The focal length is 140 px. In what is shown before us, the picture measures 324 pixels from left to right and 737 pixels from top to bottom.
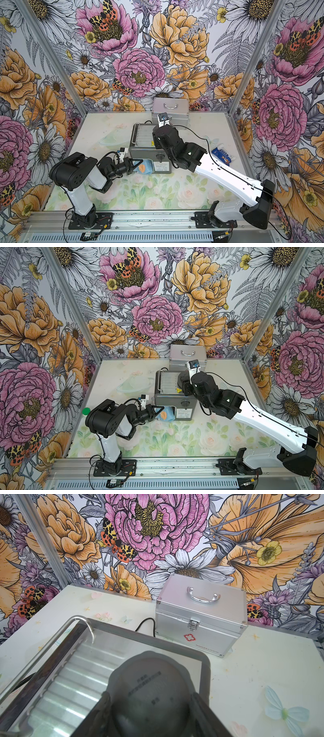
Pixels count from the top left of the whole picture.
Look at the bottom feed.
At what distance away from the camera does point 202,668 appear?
0.17m

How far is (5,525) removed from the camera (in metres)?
0.44

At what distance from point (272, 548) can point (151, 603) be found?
44.8 centimetres

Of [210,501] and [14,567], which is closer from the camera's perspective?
[210,501]

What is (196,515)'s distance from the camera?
1.415 ft

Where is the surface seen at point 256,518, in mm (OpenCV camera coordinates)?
(258, -247, 410)

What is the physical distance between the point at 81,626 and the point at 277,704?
53.8cm

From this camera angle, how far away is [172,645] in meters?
0.19

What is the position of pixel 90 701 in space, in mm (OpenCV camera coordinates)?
(-78, 87, 138)

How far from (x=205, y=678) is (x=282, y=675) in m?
0.46

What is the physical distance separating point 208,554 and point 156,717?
511 mm

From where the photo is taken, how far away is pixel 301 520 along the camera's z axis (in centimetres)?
39.4

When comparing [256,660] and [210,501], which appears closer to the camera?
[210,501]

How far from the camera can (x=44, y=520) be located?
0.53 m

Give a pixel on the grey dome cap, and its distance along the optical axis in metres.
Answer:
[149, 683], 0.095 metres

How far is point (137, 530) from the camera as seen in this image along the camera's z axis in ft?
1.60

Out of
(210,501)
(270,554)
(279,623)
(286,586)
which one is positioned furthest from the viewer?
(279,623)

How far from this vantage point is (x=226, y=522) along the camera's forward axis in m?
0.43

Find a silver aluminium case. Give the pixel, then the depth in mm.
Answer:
(201, 615), 403 mm
